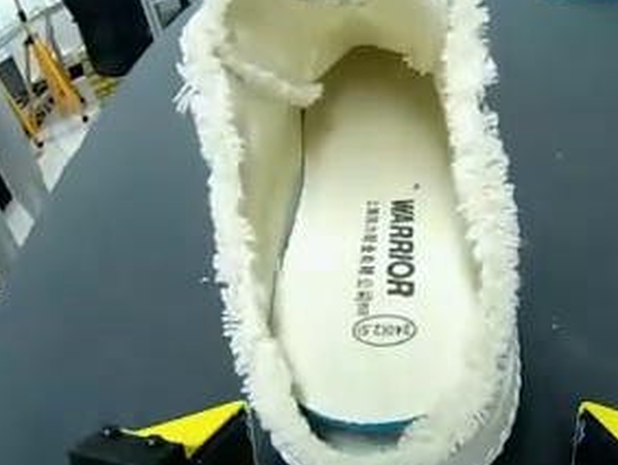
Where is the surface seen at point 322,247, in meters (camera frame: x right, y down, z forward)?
(0.004, 0.005, 0.148)

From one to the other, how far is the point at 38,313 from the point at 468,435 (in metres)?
0.225

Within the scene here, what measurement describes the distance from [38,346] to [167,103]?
222 mm

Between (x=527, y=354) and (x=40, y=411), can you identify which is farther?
(x=40, y=411)

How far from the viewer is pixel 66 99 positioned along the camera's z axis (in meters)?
2.739

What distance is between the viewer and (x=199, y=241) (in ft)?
0.729

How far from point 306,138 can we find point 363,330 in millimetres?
84

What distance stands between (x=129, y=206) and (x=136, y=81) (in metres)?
0.218

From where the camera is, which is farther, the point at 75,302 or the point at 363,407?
the point at 75,302

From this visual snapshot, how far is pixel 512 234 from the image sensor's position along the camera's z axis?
0.107 metres

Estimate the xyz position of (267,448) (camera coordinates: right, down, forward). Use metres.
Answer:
(-0.016, 0.071, 0.141)

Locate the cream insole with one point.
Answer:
[381,243]

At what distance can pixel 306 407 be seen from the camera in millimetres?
110

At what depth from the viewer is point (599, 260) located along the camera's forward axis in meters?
0.155

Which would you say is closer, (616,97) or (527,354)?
(527,354)

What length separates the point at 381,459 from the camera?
0.298ft

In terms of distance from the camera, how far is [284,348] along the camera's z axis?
12.4cm

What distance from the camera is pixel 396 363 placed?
11.4cm
